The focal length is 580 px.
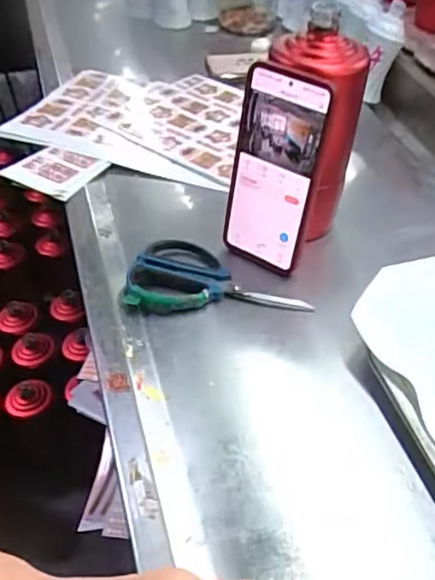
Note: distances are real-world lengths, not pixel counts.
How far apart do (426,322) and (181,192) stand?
0.314 meters

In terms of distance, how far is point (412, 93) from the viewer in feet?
2.718

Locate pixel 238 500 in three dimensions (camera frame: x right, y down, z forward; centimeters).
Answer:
(1.4, 14.1, 37.7)

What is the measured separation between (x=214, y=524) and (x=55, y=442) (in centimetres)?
65.1

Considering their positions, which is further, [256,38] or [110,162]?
[256,38]

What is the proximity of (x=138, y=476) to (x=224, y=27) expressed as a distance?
879mm

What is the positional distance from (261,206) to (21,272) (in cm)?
82.0

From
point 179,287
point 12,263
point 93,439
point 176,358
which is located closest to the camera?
point 176,358

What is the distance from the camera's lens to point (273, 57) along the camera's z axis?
0.506 metres

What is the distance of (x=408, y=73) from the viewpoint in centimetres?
87.6

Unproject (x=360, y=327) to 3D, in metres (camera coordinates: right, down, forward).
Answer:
(0.118, 0.032, 0.474)

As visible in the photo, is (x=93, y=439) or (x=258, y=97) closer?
(x=258, y=97)

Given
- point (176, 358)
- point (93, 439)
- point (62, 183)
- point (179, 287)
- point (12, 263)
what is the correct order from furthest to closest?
1. point (12, 263)
2. point (93, 439)
3. point (62, 183)
4. point (179, 287)
5. point (176, 358)

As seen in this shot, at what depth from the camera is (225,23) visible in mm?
1065

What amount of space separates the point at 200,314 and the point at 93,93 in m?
0.428

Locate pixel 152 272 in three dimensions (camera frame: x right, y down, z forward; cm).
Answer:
(-5.9, -1.4, 53.8)

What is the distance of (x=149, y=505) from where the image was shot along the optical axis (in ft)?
1.220

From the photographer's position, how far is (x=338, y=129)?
504 millimetres

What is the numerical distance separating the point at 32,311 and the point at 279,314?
727 mm

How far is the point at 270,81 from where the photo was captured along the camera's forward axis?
1.620ft

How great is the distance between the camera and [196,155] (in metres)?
0.717

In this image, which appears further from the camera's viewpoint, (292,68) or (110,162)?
(110,162)

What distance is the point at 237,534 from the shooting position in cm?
36.1
